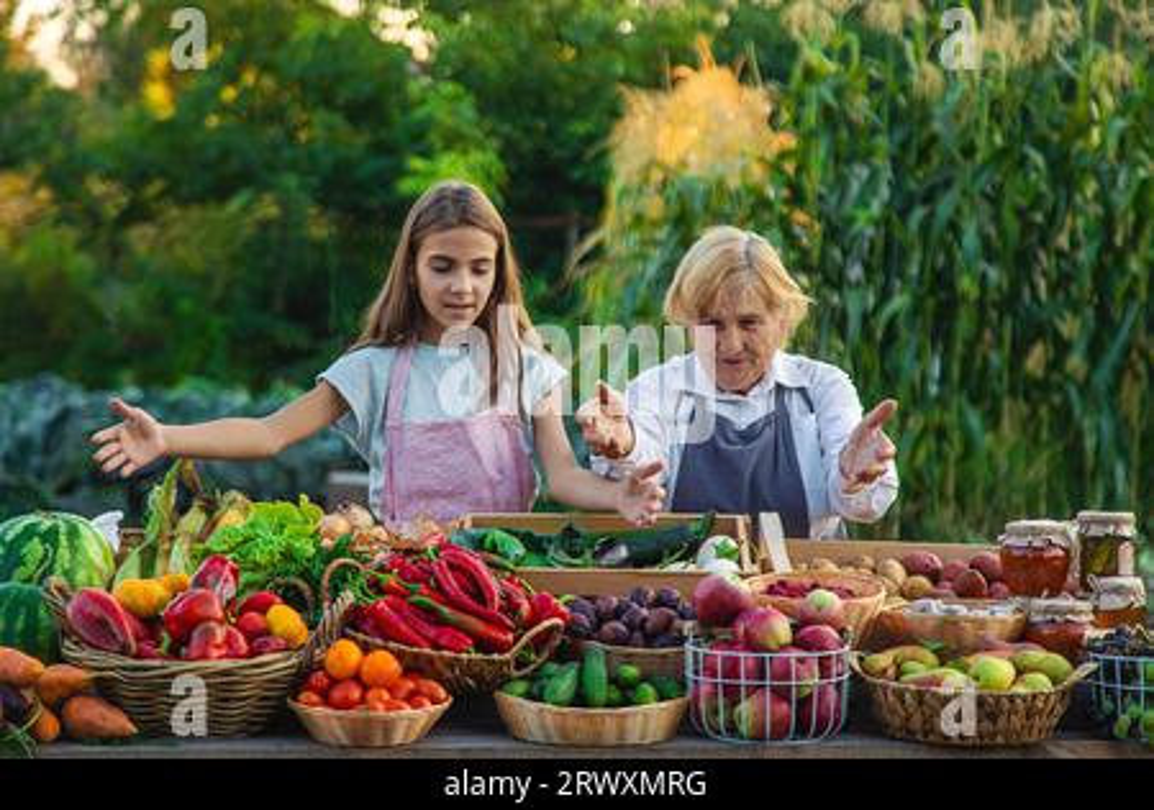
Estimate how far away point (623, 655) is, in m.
3.39
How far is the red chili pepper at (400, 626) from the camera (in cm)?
337.5
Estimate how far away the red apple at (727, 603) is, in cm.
338.7
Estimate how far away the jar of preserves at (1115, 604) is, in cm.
372.7
